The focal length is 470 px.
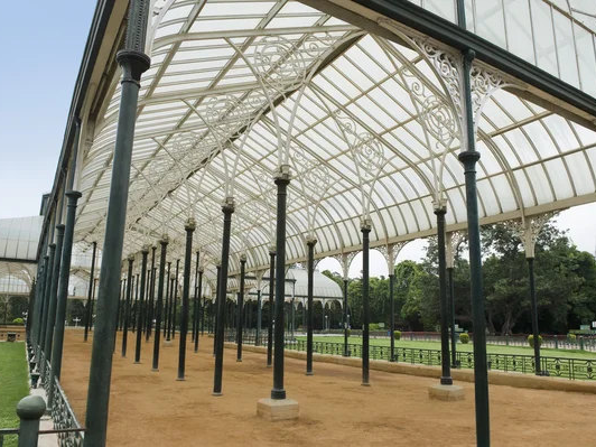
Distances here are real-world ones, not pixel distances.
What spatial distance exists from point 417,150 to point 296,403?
13133mm

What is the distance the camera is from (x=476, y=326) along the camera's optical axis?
7.19m

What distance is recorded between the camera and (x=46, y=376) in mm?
12692

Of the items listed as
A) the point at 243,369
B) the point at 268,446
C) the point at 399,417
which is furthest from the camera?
the point at 243,369

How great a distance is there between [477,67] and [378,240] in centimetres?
1738

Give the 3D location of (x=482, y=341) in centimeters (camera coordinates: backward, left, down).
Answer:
(-719, -285, 182)

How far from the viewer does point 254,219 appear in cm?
3481

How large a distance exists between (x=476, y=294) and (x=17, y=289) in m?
64.9

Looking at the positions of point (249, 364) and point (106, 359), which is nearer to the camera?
point (106, 359)

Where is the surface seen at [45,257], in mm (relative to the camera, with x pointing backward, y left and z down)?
(-21882, 11774, 1566)

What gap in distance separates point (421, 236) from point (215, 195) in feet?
49.2

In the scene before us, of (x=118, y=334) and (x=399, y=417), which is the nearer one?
(x=399, y=417)

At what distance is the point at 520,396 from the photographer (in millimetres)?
13251

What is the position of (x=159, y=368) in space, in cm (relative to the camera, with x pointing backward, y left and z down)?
(-1902, 562, 587)

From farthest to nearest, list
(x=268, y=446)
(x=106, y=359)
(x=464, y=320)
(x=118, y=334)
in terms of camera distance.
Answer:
(x=464, y=320), (x=118, y=334), (x=268, y=446), (x=106, y=359)

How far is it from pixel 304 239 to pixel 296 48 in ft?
70.2

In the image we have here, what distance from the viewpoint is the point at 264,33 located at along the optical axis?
983 cm

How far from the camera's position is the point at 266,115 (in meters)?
20.3

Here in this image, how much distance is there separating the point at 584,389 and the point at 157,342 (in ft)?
46.5

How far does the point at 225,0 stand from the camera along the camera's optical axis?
10876 mm

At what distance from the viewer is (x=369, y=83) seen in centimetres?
1693

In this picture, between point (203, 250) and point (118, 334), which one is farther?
point (118, 334)

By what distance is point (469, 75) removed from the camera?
8.73 m
